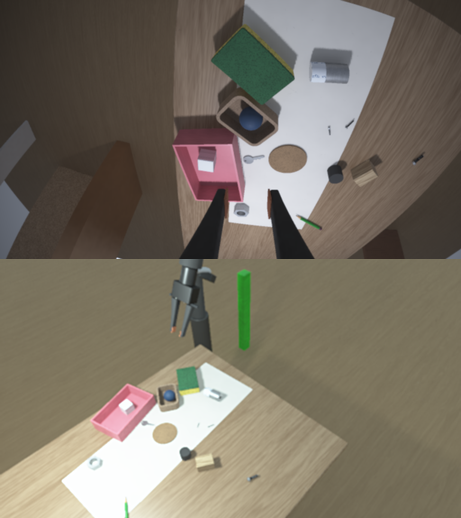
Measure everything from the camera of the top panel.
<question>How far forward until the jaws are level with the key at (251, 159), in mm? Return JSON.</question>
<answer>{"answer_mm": 315}</answer>
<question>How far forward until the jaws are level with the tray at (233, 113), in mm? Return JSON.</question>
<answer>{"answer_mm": 269}</answer>
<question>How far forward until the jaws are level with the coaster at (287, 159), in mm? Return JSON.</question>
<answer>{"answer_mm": 305}</answer>
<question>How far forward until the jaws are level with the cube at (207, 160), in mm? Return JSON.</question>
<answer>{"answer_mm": 283}</answer>
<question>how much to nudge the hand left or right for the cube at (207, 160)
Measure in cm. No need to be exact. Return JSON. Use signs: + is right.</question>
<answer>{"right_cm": -9}</answer>
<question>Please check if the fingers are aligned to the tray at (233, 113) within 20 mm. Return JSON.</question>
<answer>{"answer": false}</answer>
